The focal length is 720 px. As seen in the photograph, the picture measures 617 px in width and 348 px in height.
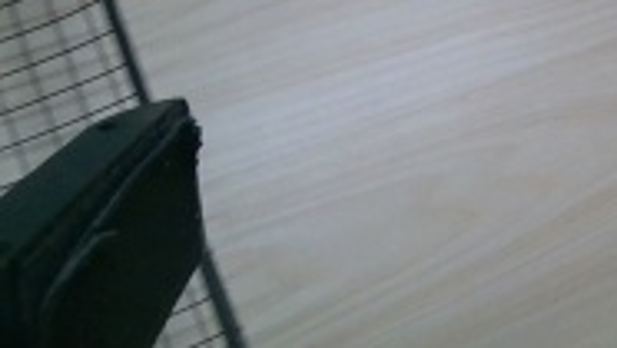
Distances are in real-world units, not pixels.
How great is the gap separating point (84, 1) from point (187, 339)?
147 millimetres

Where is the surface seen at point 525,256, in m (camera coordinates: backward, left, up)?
(-0.313, -0.096, -0.037)

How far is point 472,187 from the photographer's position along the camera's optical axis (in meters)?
0.316

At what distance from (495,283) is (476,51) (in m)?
0.105

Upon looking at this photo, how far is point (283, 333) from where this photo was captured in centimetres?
30.6

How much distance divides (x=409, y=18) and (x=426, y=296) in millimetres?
124

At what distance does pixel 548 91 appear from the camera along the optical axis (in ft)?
1.061

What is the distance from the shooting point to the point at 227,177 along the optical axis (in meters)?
0.313

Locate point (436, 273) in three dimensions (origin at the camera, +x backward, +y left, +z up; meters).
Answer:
(-0.311, -0.056, -0.042)

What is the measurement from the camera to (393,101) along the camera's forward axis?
12.59 inches

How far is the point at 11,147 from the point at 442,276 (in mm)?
183

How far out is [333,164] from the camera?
31.5 cm

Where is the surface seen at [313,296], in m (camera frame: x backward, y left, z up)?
(-0.308, -0.004, -0.050)

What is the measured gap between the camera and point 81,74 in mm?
317

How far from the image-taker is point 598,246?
31.5 cm

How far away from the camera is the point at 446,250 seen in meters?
0.313
